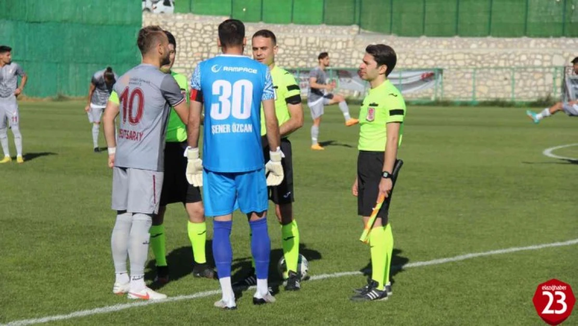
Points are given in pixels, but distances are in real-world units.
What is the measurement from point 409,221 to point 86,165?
13793 mm

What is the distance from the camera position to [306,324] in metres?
13.8

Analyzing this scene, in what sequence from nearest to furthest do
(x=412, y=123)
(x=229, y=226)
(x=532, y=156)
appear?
1. (x=229, y=226)
2. (x=532, y=156)
3. (x=412, y=123)

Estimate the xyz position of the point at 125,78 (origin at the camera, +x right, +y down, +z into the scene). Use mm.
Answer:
(-1308, -676, 15086)

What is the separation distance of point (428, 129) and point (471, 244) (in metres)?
37.9

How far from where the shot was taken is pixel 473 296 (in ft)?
51.6

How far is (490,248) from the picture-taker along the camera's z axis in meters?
20.2

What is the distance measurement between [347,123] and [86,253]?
4.57 meters

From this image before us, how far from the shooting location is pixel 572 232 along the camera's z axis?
72.9 ft

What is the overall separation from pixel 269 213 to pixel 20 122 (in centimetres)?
3624

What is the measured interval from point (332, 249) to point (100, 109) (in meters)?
23.4

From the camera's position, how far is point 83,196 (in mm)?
27625

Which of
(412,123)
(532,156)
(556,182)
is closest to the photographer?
(556,182)

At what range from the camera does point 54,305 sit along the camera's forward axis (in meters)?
14.7

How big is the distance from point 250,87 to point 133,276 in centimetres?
205

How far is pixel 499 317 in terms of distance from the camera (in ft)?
47.0

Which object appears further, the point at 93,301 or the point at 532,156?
the point at 532,156

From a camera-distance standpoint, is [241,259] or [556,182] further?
[556,182]

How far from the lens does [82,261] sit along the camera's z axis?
1825 cm

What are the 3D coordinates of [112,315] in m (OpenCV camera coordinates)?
(-1.33, 1.15, 14.20)

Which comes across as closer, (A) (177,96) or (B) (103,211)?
(A) (177,96)

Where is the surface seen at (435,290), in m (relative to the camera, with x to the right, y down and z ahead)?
(1.25, 1.09, 16.06)

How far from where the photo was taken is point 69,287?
1600 cm
